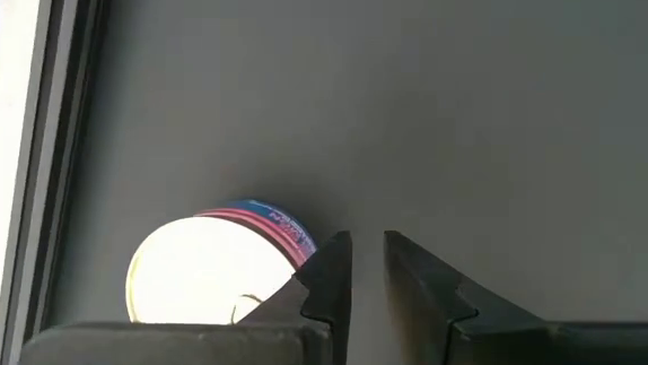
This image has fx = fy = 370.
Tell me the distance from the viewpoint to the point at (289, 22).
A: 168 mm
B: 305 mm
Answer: A
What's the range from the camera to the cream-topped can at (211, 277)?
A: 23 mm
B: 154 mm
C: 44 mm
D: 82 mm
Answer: B
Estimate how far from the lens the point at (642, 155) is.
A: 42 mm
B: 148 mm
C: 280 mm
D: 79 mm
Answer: B
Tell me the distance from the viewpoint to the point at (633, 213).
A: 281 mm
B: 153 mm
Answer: B
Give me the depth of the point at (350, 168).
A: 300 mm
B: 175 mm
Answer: B
